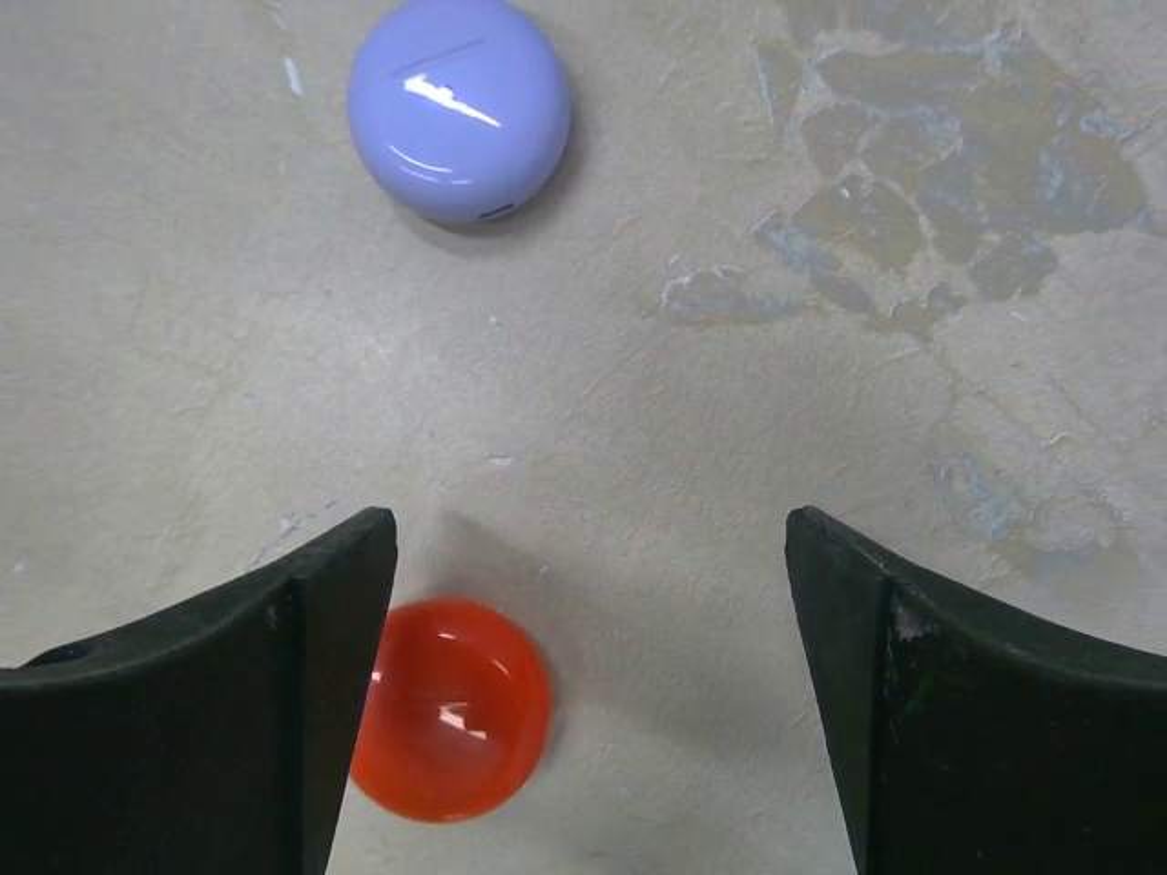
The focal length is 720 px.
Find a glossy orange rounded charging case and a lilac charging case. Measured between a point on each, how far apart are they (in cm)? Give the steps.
Glossy orange rounded charging case: pixel (456, 720), depth ≈ 15.6 cm
Lilac charging case: pixel (460, 95), depth ≈ 15.2 cm
Offset in the image plane ≈ 13.5 cm
Depth offset = 15.6 − 15.2 = 0.4 cm
Straight-line distance = √(offset in the image plane² + depth offset²) = √(13.5² + 0.4²) = 13.5 cm
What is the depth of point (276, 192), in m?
0.173
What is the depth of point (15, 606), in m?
0.176
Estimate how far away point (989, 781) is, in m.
0.073
